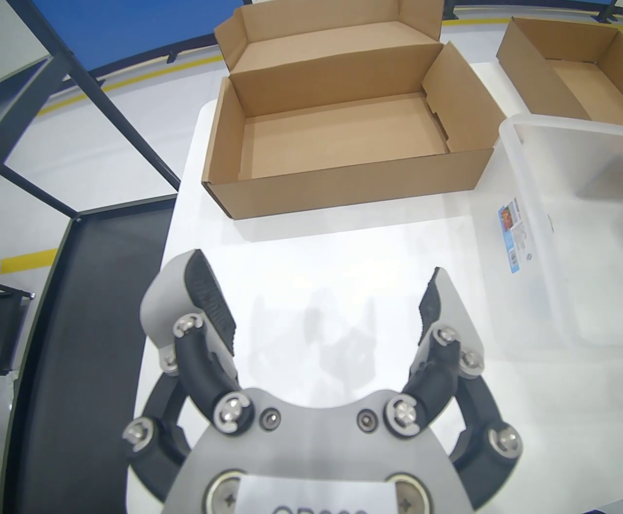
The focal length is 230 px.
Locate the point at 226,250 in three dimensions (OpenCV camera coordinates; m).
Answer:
(-0.096, -0.009, 0.274)

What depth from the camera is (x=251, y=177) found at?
311 mm

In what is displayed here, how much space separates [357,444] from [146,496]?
0.27 m

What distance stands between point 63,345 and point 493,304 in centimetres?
71.0

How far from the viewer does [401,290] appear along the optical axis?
23.4 cm

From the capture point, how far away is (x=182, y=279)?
0.288 feet

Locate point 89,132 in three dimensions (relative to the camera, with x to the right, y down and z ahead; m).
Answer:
(-1.210, -0.698, 1.201)

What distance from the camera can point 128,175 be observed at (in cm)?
100.8

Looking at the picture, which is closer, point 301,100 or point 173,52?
point 301,100

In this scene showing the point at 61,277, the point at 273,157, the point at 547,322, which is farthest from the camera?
the point at 61,277

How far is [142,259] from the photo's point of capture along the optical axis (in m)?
0.49

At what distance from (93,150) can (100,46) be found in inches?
32.52

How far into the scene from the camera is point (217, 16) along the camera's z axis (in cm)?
130.0

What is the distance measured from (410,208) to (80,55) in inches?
89.62

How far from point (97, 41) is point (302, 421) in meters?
2.27

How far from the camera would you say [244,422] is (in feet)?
0.19

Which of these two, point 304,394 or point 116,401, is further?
point 116,401

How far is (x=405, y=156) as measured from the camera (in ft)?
0.99

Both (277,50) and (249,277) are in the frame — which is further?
(277,50)

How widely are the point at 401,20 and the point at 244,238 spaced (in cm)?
47.2

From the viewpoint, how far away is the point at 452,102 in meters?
0.29

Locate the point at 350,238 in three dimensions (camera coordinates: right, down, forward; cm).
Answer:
(4.8, -2.2, 26.2)

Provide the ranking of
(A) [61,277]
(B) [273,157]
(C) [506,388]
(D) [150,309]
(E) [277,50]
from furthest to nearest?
(A) [61,277]
(E) [277,50]
(B) [273,157]
(C) [506,388]
(D) [150,309]
